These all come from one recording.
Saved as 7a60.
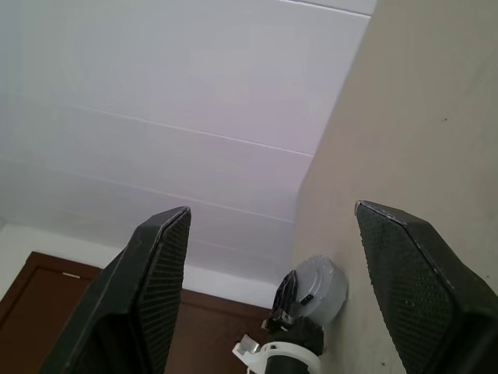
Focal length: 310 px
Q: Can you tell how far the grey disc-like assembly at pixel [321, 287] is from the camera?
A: The camera is separated from the grey disc-like assembly at pixel [321, 287] by 13.6 inches.
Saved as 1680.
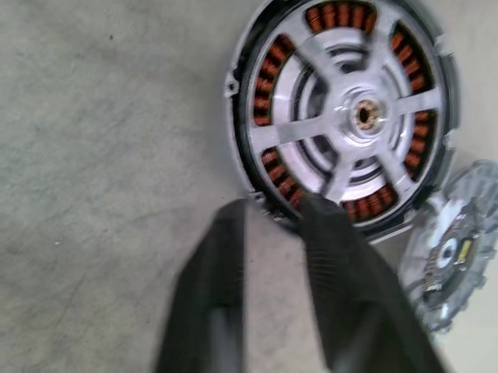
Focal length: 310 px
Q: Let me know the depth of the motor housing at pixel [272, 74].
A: The motor housing at pixel [272, 74] has a depth from the camera of 4.3 inches.
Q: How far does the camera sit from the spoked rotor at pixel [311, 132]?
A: The range from the camera to the spoked rotor at pixel [311, 132] is 4.4 inches.
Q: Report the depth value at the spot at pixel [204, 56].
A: The spot at pixel [204, 56] sits 4.5 inches from the camera.
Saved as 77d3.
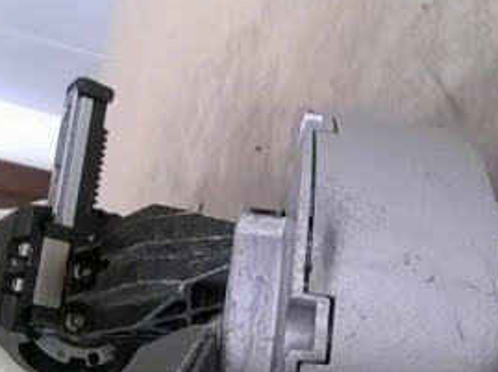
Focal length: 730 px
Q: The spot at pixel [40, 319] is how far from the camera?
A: In camera coordinates, the spot at pixel [40, 319] has a depth of 7.5 inches.
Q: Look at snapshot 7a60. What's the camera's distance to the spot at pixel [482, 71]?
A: The z-distance from the camera to the spot at pixel [482, 71] is 7.7 inches.
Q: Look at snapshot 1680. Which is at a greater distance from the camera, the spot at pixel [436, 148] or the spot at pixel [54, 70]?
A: Between the spot at pixel [436, 148] and the spot at pixel [54, 70], the greater distance from the camera belongs to the spot at pixel [436, 148].
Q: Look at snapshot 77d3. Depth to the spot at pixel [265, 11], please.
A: The z-distance from the camera to the spot at pixel [265, 11] is 11.6 inches.
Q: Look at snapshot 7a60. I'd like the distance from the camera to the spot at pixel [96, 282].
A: The distance from the camera to the spot at pixel [96, 282] is 2.5 inches.
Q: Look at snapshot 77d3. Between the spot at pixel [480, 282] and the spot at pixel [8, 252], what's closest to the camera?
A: Checking the spot at pixel [480, 282] against the spot at pixel [8, 252], the one with less depth is the spot at pixel [480, 282].
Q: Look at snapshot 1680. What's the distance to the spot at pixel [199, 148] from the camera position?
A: The camera's distance to the spot at pixel [199, 148] comes out to 4.6 inches.
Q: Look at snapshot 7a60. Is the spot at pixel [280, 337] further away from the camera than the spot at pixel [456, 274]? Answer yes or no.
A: Yes
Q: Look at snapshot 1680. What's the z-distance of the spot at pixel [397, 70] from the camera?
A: The scene depth at the spot at pixel [397, 70] is 4.8 inches.
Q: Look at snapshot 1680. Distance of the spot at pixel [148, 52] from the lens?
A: The photo places the spot at pixel [148, 52] at a depth of 4.2 inches.
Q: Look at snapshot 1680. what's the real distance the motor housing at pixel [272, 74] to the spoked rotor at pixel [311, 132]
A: A string stretched from the motor housing at pixel [272, 74] to the spoked rotor at pixel [311, 132] would measure 1.0 inches.
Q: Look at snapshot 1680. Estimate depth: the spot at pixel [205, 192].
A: The spot at pixel [205, 192] has a depth from the camera of 4.7 inches.
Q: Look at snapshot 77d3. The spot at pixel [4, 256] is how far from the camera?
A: Relative to the camera, the spot at pixel [4, 256] sits at a depth of 7.8 inches.
